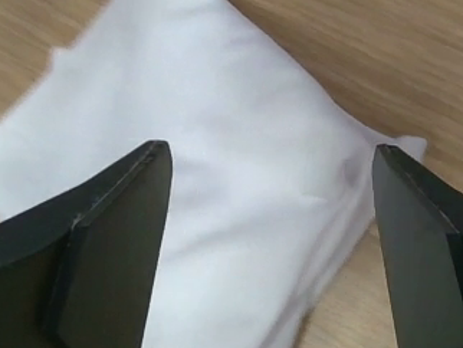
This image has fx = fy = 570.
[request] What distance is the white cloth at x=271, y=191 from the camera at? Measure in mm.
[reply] 263 mm
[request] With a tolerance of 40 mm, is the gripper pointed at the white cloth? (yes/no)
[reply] no
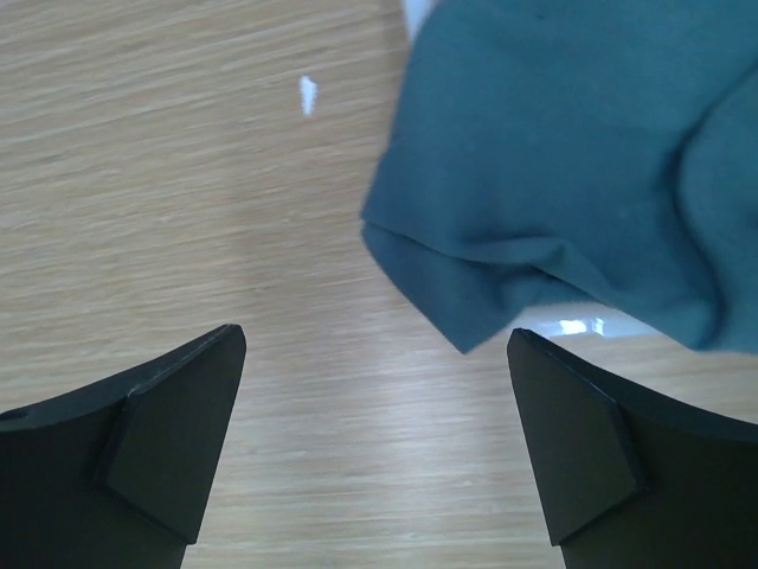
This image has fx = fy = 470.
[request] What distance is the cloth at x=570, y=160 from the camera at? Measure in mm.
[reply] 217 mm
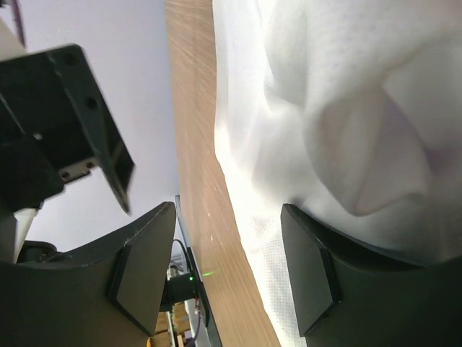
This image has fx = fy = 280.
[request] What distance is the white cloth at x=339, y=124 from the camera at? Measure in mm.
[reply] 91 mm
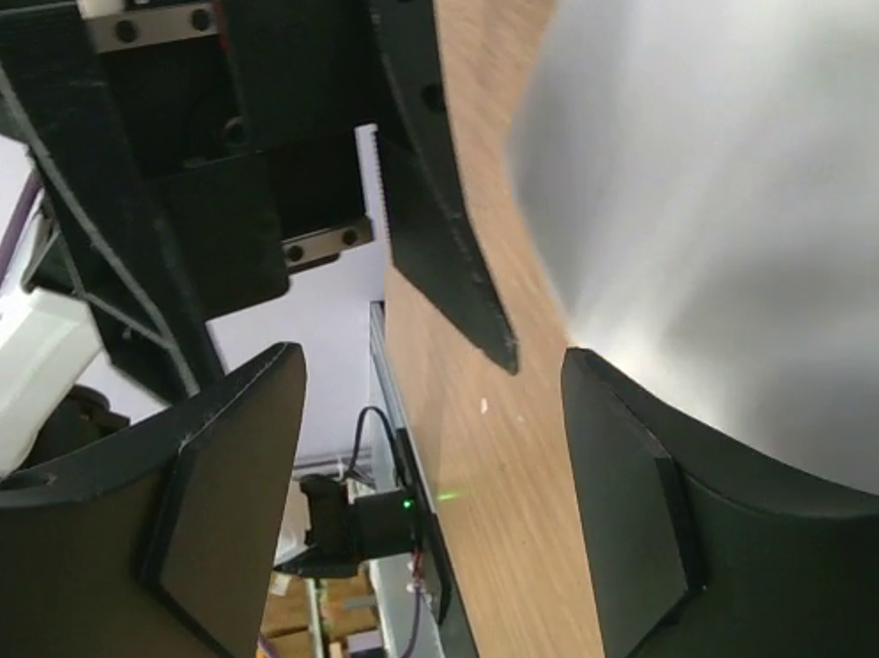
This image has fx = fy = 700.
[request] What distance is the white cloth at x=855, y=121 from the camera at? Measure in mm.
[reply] 137 mm
